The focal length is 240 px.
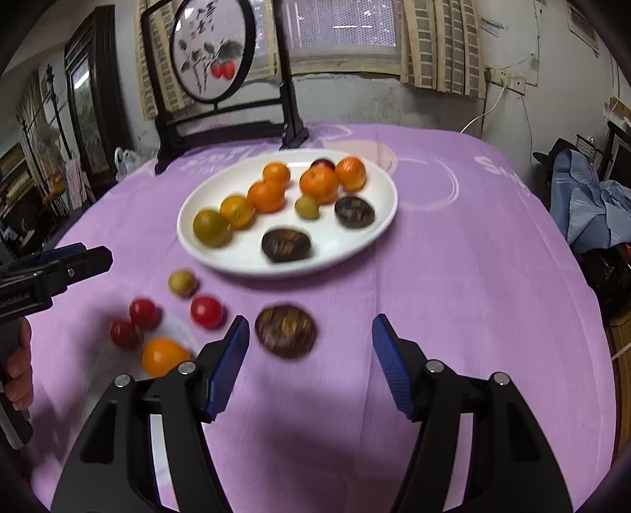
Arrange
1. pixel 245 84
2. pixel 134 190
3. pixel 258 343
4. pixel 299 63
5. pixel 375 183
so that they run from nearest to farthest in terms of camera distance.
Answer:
1. pixel 258 343
2. pixel 375 183
3. pixel 134 190
4. pixel 299 63
5. pixel 245 84

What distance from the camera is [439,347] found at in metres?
0.149

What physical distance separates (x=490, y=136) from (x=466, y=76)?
0.346m

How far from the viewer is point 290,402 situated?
139 mm

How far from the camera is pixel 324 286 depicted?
206 millimetres

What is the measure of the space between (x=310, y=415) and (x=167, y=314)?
0.157m

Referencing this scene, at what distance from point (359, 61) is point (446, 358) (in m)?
1.067

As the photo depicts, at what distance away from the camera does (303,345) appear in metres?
0.156

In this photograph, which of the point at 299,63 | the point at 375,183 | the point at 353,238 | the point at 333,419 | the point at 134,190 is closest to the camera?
the point at 333,419

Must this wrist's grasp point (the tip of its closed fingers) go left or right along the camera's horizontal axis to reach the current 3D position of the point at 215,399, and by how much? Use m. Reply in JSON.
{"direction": "left", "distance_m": 0.033}

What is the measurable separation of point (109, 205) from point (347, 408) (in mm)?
561

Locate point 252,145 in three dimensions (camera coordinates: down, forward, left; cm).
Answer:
(-24.8, 48.2, 13.3)

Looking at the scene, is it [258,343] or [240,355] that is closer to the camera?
[240,355]

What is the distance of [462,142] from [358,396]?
1.675 feet

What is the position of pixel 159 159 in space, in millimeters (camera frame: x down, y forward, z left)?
(-246, 481, 383)

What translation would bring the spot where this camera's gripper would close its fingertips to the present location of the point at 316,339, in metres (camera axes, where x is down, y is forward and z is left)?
(0.023, 0.043, -0.002)

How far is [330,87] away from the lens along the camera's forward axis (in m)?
0.851

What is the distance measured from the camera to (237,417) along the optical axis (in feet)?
0.434

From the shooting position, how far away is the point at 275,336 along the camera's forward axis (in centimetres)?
15.6

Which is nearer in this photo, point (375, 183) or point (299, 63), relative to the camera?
point (375, 183)

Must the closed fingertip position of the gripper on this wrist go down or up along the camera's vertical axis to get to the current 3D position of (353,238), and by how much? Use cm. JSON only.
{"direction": "up", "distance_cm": 5.6}

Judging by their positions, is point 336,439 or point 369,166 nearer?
point 336,439

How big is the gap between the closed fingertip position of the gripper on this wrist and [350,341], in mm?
51

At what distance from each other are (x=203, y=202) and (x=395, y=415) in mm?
315

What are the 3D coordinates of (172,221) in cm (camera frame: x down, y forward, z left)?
(-5.1, 30.1, 19.8)

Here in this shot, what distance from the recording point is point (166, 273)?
232 mm

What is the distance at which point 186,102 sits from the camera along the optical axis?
0.899 m
